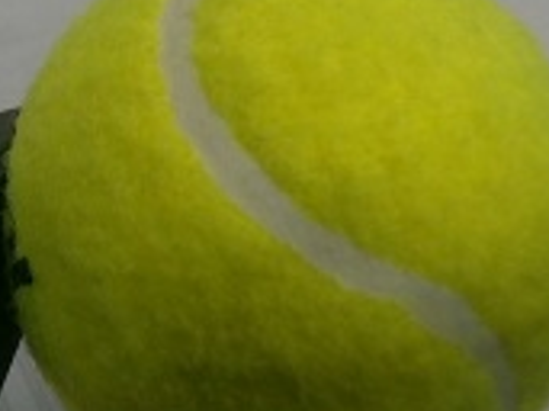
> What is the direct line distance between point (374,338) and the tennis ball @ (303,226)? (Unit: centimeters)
1.0 centimeters
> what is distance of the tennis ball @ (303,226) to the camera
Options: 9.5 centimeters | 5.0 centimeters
5.0 centimeters
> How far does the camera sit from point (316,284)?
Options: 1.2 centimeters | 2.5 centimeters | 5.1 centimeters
5.1 centimeters
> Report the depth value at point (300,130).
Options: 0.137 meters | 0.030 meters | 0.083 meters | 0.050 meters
0.050 meters
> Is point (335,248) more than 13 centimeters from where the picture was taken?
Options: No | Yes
No
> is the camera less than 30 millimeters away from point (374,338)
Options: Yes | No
No
